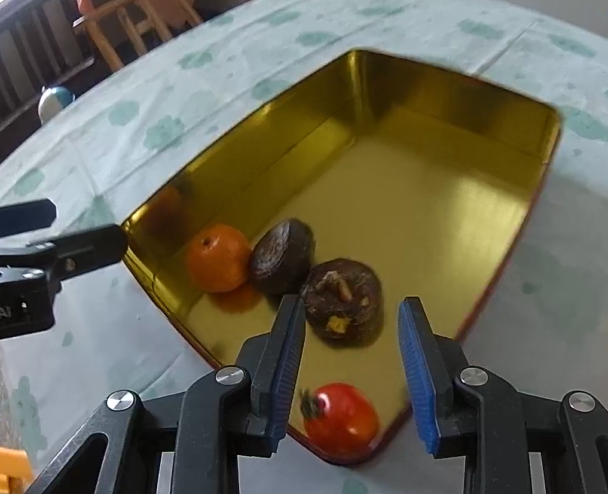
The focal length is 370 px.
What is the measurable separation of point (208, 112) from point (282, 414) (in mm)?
313

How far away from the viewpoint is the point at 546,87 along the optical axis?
26.5 centimetres

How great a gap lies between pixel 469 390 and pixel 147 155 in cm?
31.7

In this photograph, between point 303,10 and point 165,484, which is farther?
point 303,10

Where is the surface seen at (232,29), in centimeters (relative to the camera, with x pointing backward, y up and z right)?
(-46.6, 31.3, -11.5)

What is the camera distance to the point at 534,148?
0.685 feet

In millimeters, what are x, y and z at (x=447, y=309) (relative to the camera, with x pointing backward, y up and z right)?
(-174, -33, 71)

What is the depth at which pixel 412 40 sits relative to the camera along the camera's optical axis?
34.9cm

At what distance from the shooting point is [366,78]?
0.271 meters

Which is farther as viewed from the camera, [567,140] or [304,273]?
[567,140]

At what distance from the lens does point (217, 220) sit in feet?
0.782

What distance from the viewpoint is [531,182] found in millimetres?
206

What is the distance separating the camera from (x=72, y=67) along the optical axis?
1795 mm

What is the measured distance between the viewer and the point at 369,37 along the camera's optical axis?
368mm

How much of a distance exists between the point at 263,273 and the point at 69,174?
0.919 ft

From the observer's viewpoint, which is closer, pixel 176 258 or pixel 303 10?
pixel 176 258

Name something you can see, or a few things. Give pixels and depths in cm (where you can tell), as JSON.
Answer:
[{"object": "dark brown fruit", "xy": [283, 257], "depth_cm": 17.8}, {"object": "red tomato", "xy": [342, 418]}, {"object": "gold tin tray", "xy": [467, 188], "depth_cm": 21.5}]

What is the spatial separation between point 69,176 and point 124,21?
0.898 meters
